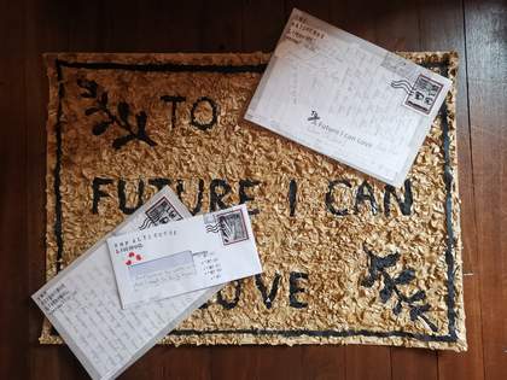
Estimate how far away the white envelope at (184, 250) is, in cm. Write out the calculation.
Opposite edges: (113, 274), (254, 239)
True span ≈ 22.1 cm
Apparent span = √((254 - 113)² + (274 - 239)²) = 145 px
Focal length ≈ 400 px
Distance from the camera = focal length × true span / apparent span = 400 × 22.1 / 145 = 61.0 cm
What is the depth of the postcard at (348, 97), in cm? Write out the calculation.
Opposite edges: (268, 62), (427, 135)
True span ≈ 26.3 cm
Apparent span = √((427 - 268)² + (135 - 62)²) = 175 px
Distance from the camera = focal length × true span / apparent span = 400 × 26.3 / 175 = 60.1 cm
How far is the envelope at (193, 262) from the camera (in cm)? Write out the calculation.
Opposite edges: (113, 274), (255, 238)
True span ≈ 22.1 cm
Apparent span = √((255 - 113)² + (274 - 238)²) = 146 px
Distance from the camera = focal length × true span / apparent span = 400 × 22.1 / 146 = 60.5 cm
